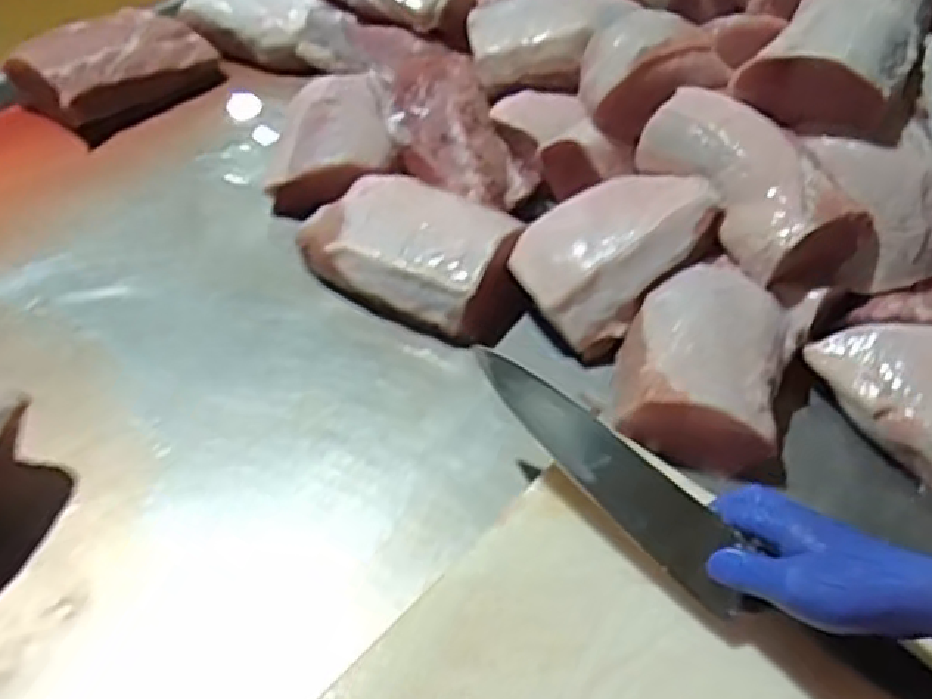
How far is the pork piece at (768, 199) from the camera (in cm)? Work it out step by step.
Edges: (663, 103), (837, 272)
Physical span ≈ 20.3 cm
Span in the image = √((837 − 663)² + (272 − 103)²) = 243 px
Focal length ≈ 930 px
Distance = focal length × physical span / span in the image = 930 × 20.3 / 243 = 77.7 cm
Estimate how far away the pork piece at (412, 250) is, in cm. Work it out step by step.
Edges: (303, 223), (524, 311)
Physical span ≈ 21.0 cm
Span in the image = √((524 − 303)² + (311 − 223)²) = 238 px
Distance = focal length × physical span / span in the image = 930 × 21.0 / 238 = 82.1 cm
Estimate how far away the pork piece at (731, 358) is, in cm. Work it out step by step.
Edges: (732, 264), (674, 463)
Physical span ≈ 16.5 cm
Span in the image = √((732 − 674)² + (463 − 264)²) = 207 px
Distance = focal length × physical span / span in the image = 930 × 16.5 / 207 = 74.1 cm
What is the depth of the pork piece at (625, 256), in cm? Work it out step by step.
Edges: (548, 321), (708, 181)
Physical span ≈ 18.4 cm
Span in the image = √((708 − 548)² + (321 − 181)²) = 213 px
Distance = focal length × physical span / span in the image = 930 × 18.4 / 213 = 80.3 cm
